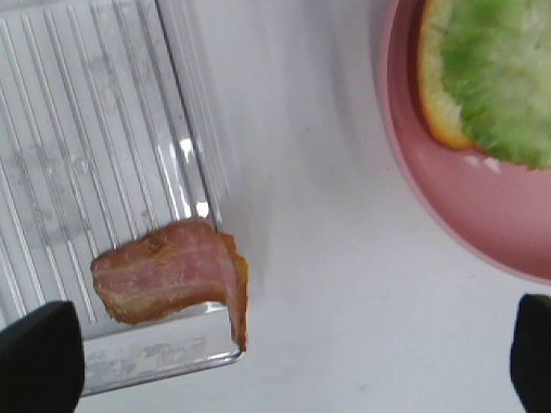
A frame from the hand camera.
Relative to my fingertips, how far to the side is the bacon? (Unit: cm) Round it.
Left by 6 centimetres.
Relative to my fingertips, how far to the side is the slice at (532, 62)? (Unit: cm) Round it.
Right by 11 centimetres.
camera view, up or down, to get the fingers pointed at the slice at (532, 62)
Up.
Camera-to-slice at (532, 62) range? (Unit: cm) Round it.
25 centimetres.
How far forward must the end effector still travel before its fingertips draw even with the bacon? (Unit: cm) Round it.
14 centimetres.
